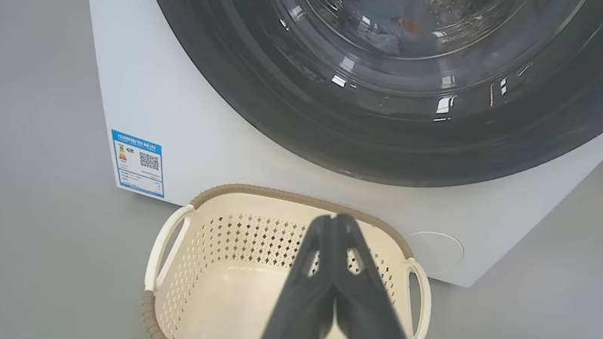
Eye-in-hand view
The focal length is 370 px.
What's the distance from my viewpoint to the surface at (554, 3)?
Approximately 28.7cm
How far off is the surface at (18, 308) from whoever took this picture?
Approximately 44.5cm
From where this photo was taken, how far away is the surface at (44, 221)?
Approximately 52.8cm
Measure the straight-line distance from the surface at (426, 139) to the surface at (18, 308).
Approximately 49.0cm
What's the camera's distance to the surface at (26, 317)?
Approximately 44.0cm
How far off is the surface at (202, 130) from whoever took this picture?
Approximately 45.6cm
